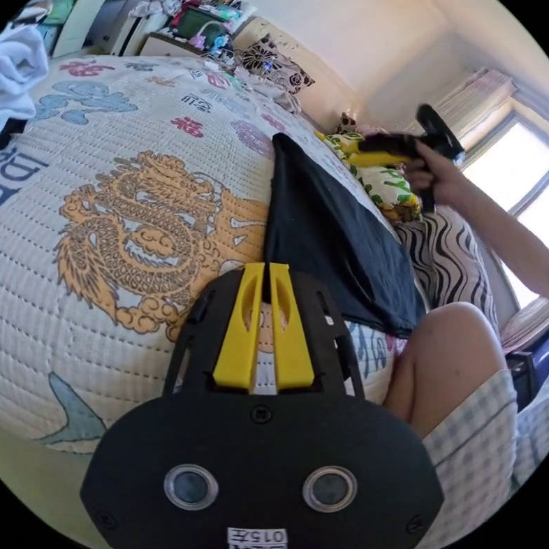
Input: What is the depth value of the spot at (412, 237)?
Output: The camera is separated from the spot at (412, 237) by 1.390 m.
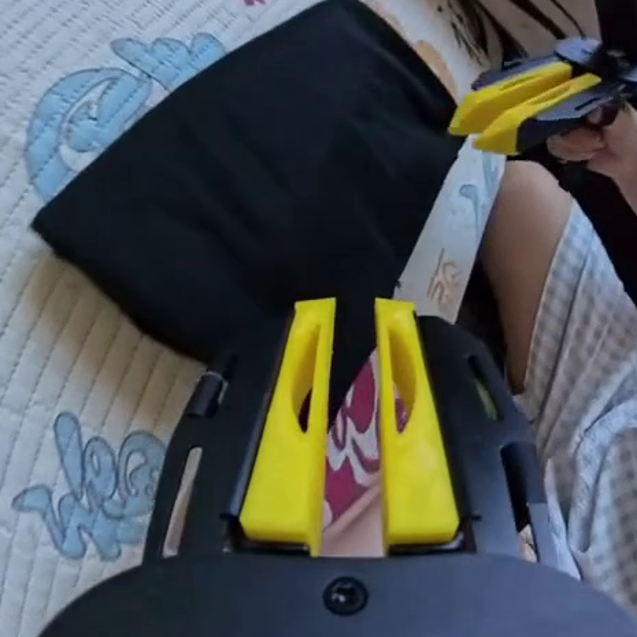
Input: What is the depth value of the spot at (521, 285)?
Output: The camera is separated from the spot at (521, 285) by 0.561 m.
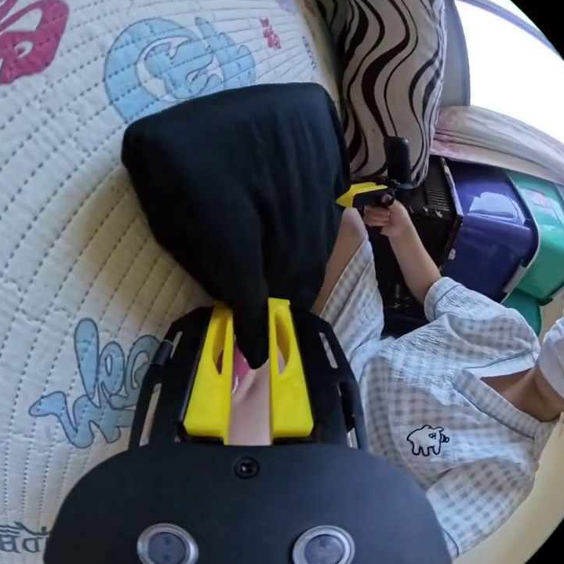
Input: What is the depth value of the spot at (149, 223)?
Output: The camera is separated from the spot at (149, 223) by 0.136 m.
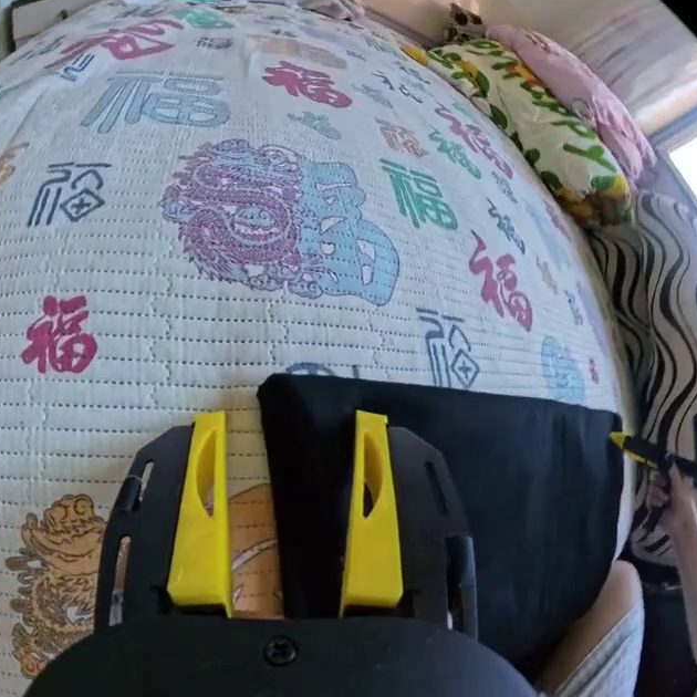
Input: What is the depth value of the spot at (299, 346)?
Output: The camera is separated from the spot at (299, 346) by 0.252 m.
